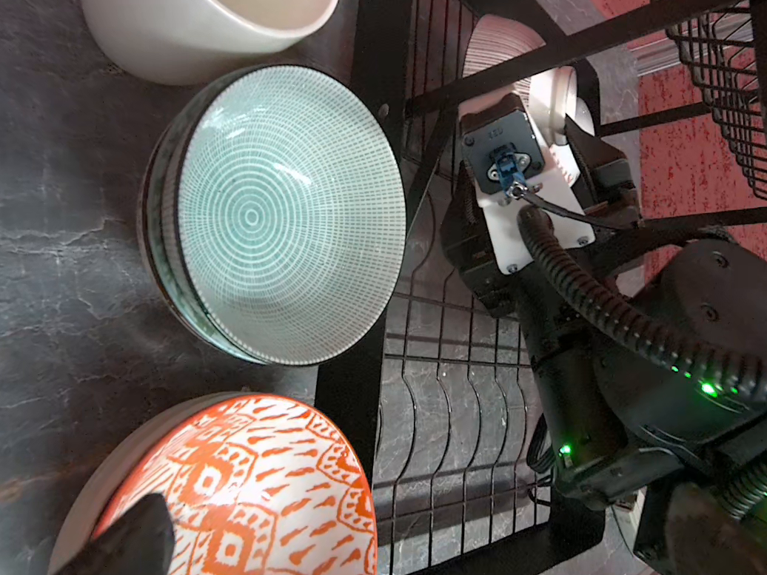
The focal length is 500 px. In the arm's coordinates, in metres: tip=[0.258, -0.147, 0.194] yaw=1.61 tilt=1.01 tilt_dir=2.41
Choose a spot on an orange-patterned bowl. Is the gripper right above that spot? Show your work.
Orange-patterned bowl: pixel (255, 471)
Spot straight below the gripper: (91, 417)
Offset right in the image ≈ 0.054 m
Offset up in the image ≈ -0.024 m
Image right, in the arm's axes = (cos(yaw), sin(yaw)) = (cos(1.61), sin(1.61)) = (-0.039, 0.999)
Image up, in the arm's axes = (-sin(yaw), cos(yaw)) = (-0.999, -0.039)
Move = offset right × image right + offset up × image up = 0.054 × (-0.039, 0.999) + (-0.024) × (-0.999, -0.039) = (0.022, 0.055) m
Target = tip + move = (0.258, -0.147) + (0.022, 0.055) = (0.280, -0.092) m
Distance to move = √(0.022² + 0.055²) = 0.059 m
Lined up (within 0.02 m)? 0.059 ≥ 0.02, so no
